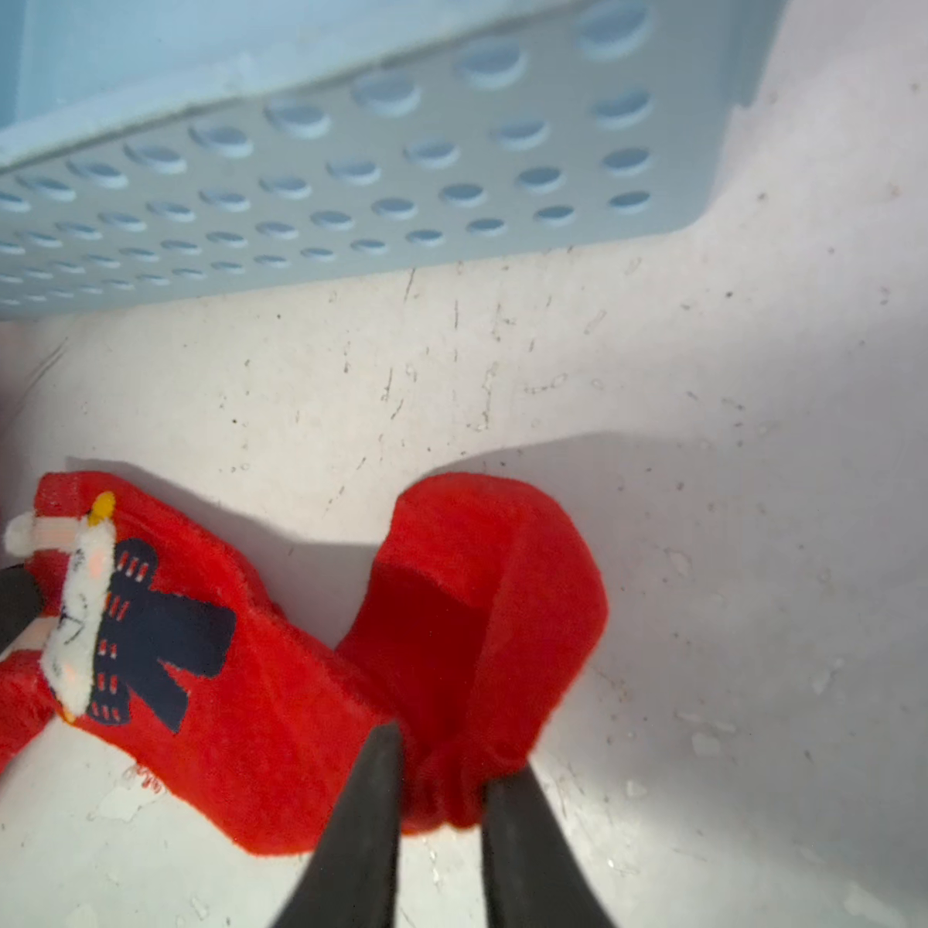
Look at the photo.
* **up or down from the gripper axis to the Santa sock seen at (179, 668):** Down
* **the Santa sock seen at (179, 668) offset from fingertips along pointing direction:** 2.0 in
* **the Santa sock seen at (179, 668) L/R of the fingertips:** Left
